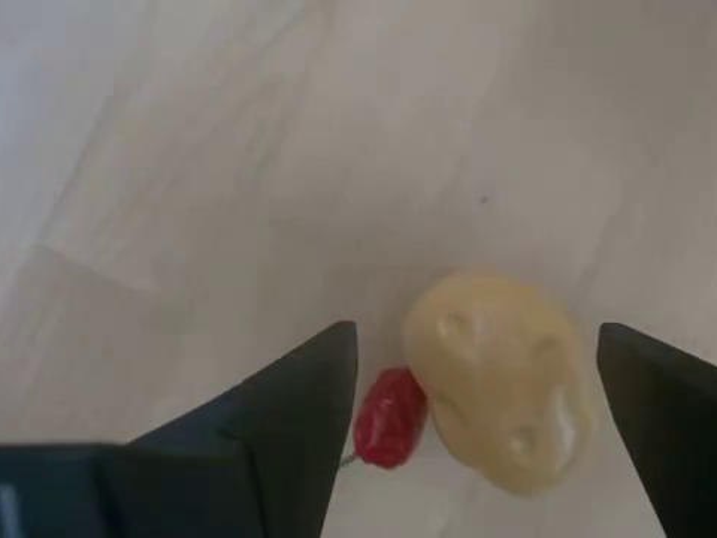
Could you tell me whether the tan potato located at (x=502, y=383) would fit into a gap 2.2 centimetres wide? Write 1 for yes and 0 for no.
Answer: 0
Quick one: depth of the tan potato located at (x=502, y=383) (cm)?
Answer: 11.2
